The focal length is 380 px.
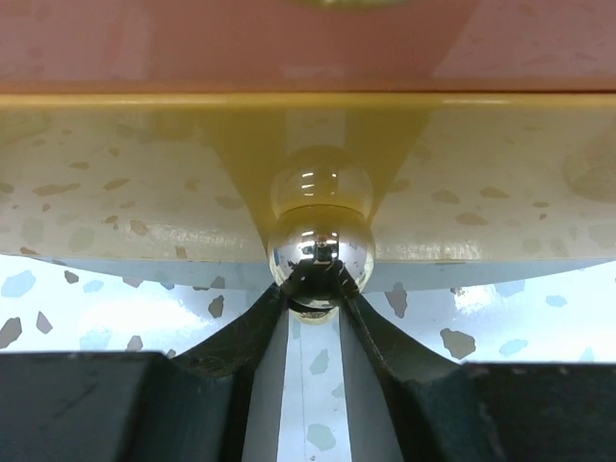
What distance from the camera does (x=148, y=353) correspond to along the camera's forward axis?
35 millimetres

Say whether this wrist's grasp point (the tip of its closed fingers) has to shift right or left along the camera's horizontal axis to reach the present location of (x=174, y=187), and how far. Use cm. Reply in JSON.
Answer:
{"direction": "left", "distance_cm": 3.5}

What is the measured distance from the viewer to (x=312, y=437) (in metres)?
0.193

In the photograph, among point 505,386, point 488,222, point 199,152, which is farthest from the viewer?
point 488,222

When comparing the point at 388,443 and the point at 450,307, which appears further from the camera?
the point at 450,307

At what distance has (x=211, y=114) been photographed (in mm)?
73

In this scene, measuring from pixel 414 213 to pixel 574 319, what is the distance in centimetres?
16.3

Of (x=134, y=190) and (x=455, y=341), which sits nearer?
(x=134, y=190)

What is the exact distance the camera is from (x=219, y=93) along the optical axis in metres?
0.070

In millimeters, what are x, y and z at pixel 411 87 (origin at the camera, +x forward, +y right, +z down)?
(68, 17, -27)

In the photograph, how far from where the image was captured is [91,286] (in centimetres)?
21.5

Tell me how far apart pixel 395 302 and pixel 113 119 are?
6.76 inches

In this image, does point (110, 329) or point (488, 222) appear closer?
point (488, 222)

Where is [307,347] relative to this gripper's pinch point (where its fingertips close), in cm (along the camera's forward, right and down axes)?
(5.6, -0.3, 4.2)

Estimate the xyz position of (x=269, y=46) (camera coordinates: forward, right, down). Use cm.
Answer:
(6.1, -0.7, -3.1)

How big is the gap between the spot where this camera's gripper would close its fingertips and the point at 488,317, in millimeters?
117

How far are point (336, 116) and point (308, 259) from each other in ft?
0.132

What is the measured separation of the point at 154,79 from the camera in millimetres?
67

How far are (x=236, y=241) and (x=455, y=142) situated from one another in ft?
0.248

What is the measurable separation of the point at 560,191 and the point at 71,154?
11.7cm

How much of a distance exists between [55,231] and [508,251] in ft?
0.501

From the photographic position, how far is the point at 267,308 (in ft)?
0.352

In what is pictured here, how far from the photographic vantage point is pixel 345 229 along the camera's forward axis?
10.2 cm

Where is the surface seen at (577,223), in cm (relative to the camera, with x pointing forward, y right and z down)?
(11.0, 7.7, -0.4)

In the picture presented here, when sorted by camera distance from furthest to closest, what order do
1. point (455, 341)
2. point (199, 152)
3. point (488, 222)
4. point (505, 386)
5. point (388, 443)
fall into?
point (455, 341)
point (488, 222)
point (199, 152)
point (388, 443)
point (505, 386)

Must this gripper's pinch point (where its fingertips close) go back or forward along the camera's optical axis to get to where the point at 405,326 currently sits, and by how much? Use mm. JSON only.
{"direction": "forward", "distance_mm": 59}

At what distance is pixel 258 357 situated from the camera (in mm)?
75
